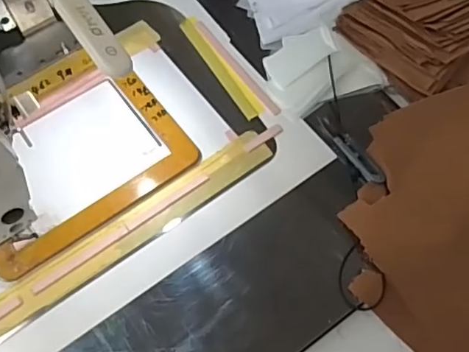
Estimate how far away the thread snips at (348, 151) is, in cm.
55.8
